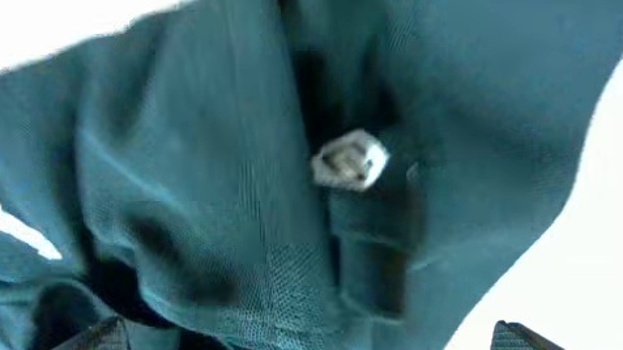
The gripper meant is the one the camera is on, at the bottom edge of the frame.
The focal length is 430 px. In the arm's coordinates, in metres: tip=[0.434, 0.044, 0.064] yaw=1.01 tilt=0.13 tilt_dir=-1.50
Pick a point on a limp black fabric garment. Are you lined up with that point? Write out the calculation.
Limp black fabric garment: at (298, 303)
Spot straight below the gripper: (325, 286)
Error right in the image ≈ -0.006 m
Error up in the image ≈ -0.005 m
Image right, in the arm's axes = (cos(yaw), sin(yaw)) = (cos(1.01), sin(1.01)) = (0.532, 0.847)
Image up, in the arm's axes = (-sin(yaw), cos(yaw)) = (-0.847, 0.532)
Move = error right × image right + error up × image up = -0.006 × (0.532, 0.847) + (-0.005) × (-0.847, 0.532) = (0.001, -0.008) m
Target = tip + move = (0.434, 0.044) + (0.001, -0.008) = (0.435, 0.036) m
Distance to move = √(0.001² + (-0.008)²) = 0.008 m
Lined up (within 0.02 m)? 0.008 < 0.02, so yes
